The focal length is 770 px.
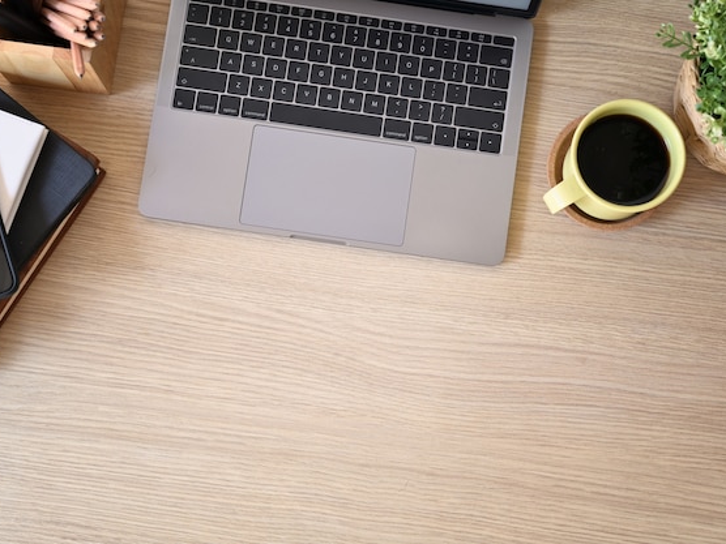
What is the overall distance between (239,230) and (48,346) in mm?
229

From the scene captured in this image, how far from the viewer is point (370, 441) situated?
80 cm

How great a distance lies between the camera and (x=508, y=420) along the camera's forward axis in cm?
81

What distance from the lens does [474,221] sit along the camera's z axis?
2.66 feet

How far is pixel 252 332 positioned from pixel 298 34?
0.32 metres

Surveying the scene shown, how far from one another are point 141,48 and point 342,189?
0.27 meters

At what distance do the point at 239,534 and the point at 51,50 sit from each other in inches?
20.1

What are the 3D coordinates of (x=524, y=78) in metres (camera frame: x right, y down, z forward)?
(0.17, -0.21, 0.82)

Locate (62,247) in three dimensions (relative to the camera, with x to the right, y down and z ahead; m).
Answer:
(-0.31, -0.03, 0.80)

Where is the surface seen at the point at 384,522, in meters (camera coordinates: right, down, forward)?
(0.02, 0.26, 0.79)

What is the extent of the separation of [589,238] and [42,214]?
0.56 m

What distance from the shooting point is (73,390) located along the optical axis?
79cm

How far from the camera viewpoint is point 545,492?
80 centimetres

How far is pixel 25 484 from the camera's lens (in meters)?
0.78

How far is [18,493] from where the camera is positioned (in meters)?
0.78

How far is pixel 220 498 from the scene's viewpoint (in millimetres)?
789

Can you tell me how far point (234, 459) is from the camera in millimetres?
791

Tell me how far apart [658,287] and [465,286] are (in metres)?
0.21
